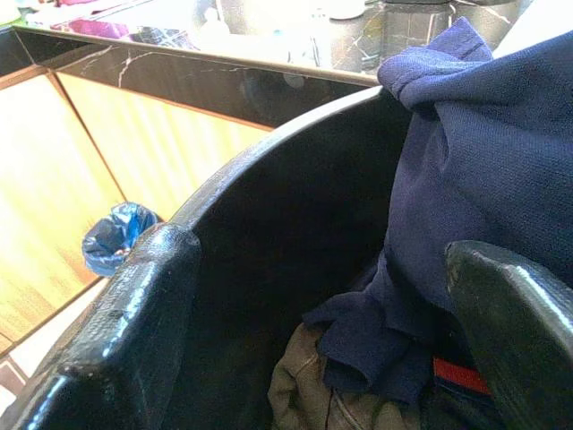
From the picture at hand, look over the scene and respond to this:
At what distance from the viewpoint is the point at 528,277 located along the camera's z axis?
7.0 cm

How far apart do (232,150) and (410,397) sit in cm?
57.6

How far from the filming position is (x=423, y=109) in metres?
0.148

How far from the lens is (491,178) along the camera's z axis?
0.341 feet

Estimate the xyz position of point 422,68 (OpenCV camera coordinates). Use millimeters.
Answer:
(55, -61, 151)

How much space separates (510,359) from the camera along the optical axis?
0.246ft

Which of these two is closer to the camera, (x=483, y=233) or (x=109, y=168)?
(x=483, y=233)

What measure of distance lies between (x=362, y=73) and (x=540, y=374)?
35.4cm

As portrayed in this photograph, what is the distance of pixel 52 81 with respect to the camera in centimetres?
91.2

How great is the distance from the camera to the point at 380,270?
23.8 centimetres

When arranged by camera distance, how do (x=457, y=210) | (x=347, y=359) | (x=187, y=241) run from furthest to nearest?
(x=347, y=359)
(x=457, y=210)
(x=187, y=241)

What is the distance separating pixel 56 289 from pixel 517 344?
3.753 ft

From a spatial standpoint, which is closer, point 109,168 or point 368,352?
point 368,352

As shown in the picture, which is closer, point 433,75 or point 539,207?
point 539,207

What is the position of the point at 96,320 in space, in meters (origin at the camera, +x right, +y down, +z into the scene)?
(-0.033, 0.018, 0.061)

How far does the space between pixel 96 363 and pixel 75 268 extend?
1.092 metres

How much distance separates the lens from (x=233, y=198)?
0.512ft

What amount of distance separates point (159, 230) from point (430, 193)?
106 millimetres

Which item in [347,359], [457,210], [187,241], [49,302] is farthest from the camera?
[49,302]

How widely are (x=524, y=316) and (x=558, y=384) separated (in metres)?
0.012

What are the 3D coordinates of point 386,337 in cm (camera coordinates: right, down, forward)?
(5.8, 7.4, 22.0)

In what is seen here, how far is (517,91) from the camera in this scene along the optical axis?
0.102 meters

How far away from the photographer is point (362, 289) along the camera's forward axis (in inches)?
9.99
